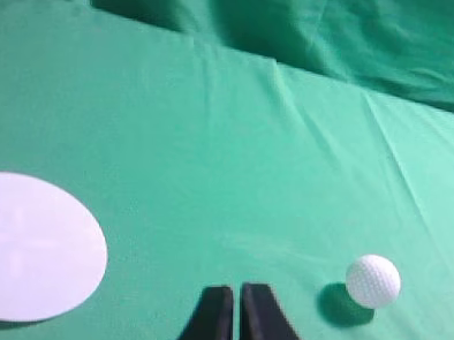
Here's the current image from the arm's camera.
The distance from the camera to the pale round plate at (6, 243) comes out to 14 inches.
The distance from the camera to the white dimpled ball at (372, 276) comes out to 16 inches.
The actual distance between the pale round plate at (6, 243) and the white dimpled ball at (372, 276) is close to 10 inches.
